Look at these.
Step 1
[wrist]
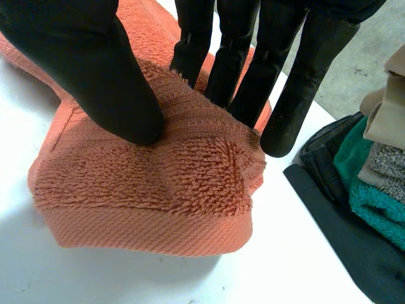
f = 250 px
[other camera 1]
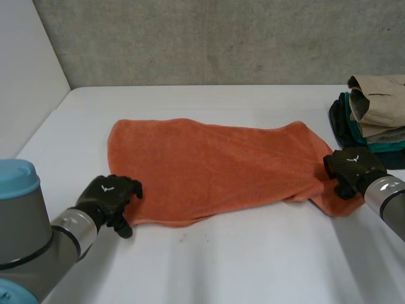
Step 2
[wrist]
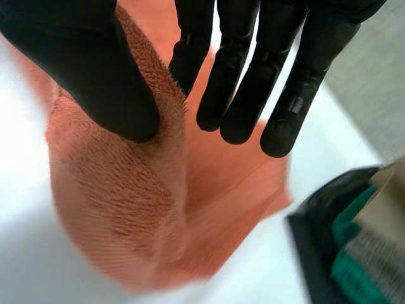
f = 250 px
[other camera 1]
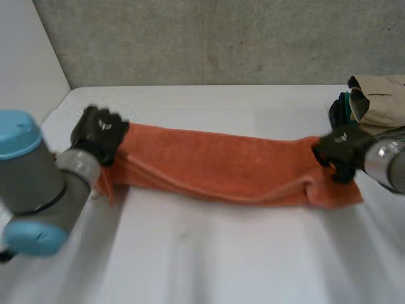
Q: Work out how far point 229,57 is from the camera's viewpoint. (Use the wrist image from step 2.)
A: Approximately 133 mm.
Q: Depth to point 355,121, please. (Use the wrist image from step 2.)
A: It's roughly 587 mm from the lens.
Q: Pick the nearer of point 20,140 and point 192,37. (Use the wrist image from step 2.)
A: Pretty sure it's point 192,37.
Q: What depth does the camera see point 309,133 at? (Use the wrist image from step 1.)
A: The depth is 411 mm.
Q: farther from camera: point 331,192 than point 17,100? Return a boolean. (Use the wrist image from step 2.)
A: true
